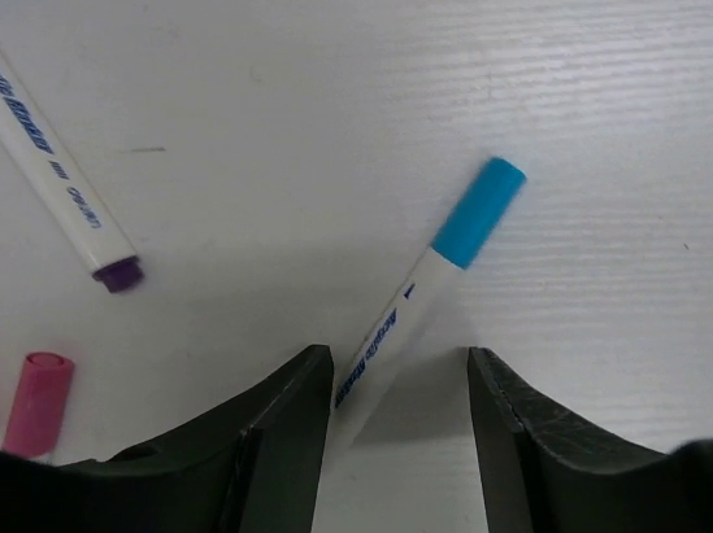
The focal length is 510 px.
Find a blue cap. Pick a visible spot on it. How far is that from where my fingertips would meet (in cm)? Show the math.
Where the fingertips would meet: pixel (399, 357), depth ≈ 14.9 cm
Blue cap: pixel (477, 213), depth ≈ 13.8 cm
Ahead = object depth − fingertip depth = 13.8 − 14.9 = -1.1 cm
Right of the fingertips ≈ 2.2 cm
Down from the fingertips ≈ -4.0 cm
Distance = √(ahead² + right² + down²) = √((-1.1)² + 2.2² + (-4.0)²) = 4.7 cm
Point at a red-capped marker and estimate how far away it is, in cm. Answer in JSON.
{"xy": [35, 418], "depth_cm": 14.6}
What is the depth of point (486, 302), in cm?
14.7
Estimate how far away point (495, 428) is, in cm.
10.1
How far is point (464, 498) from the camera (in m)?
0.159
